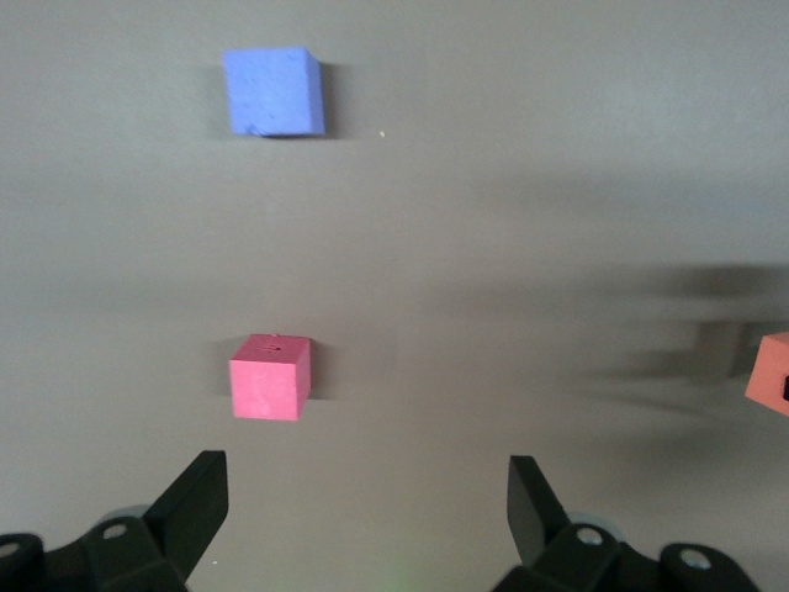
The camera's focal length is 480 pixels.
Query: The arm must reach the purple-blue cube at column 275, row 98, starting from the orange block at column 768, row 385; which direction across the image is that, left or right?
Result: Left
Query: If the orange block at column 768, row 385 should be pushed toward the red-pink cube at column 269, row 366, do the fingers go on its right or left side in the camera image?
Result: Right
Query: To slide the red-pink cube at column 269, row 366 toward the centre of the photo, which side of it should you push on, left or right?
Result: Left
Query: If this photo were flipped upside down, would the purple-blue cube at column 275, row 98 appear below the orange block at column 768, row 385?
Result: Yes
